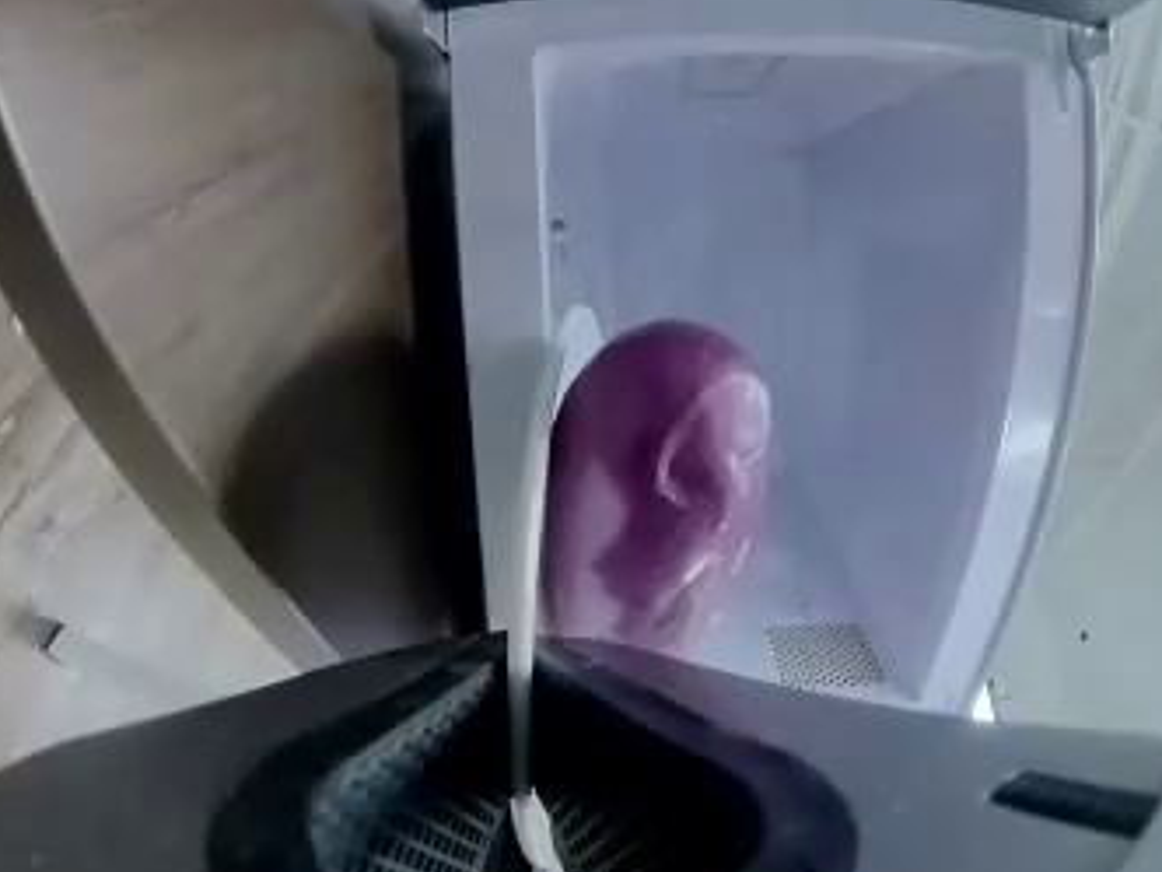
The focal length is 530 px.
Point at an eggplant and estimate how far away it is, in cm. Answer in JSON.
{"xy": [649, 488], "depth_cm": 12.4}
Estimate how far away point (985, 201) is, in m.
0.165
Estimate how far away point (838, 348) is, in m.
0.355
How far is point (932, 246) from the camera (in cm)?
21.3
